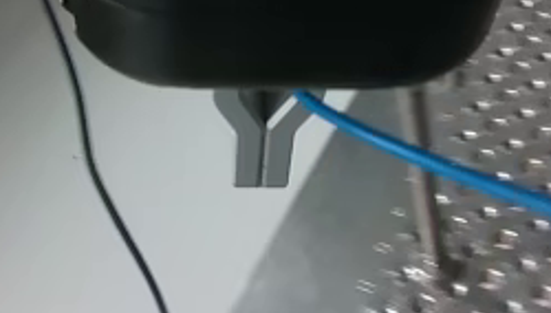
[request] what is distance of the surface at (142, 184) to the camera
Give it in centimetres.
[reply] That's 127.1cm.
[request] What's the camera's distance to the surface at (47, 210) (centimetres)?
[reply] It's 131.8cm away.
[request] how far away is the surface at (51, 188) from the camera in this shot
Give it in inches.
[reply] That's 53.5in.
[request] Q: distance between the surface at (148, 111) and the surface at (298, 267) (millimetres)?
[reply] approx 1163mm
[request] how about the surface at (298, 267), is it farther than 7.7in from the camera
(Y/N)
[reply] Y
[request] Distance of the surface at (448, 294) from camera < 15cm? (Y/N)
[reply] N
